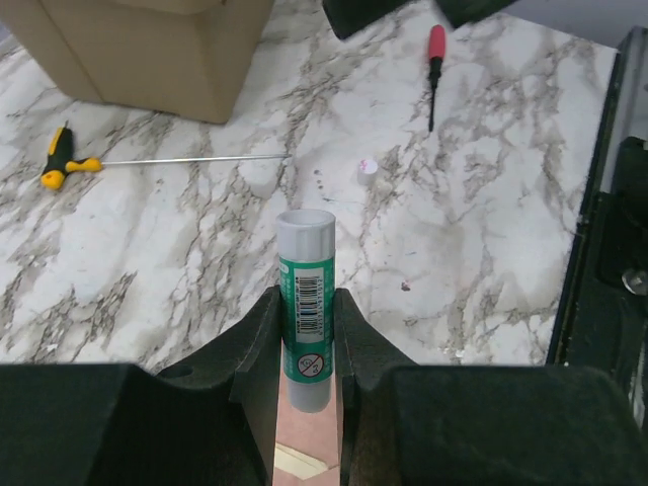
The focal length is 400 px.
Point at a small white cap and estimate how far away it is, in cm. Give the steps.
Pixel: (368, 167)
Edges: (368, 159), (368, 184)
Size in the image = 184 - 159 = 25 px
Physical size ~ 2.7 cm
Distance = focal length * physical size / size in the image = 400 * 2.7 / 25 = 43.2 cm
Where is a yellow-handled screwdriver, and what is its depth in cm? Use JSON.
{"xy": [62, 164], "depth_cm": 41.1}
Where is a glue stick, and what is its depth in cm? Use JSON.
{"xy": [305, 230], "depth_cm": 12.4}
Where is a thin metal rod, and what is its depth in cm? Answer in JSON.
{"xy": [275, 156], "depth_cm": 44.0}
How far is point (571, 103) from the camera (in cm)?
49.2
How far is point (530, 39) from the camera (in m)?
0.54
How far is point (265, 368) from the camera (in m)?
0.10
